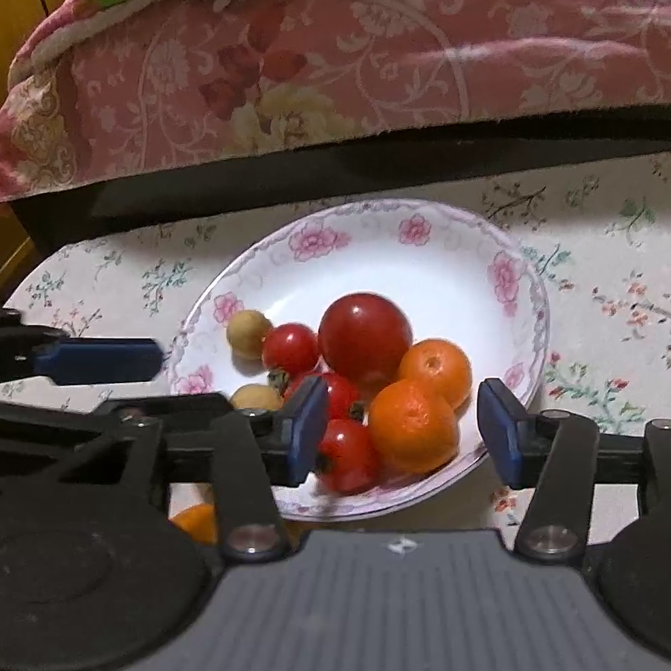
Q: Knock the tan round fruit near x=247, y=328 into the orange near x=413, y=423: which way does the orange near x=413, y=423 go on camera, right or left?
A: right
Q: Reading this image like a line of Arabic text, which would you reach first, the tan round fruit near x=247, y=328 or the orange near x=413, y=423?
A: the orange
